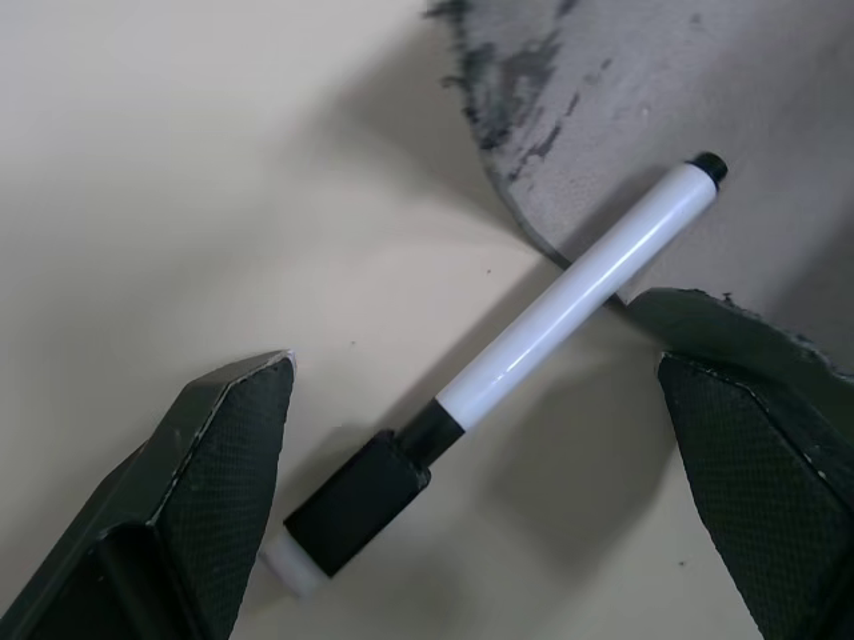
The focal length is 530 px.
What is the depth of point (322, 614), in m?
0.097
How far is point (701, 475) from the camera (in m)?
0.085
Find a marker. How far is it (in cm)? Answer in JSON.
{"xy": [366, 494], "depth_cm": 8.8}
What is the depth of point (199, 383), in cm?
7.6
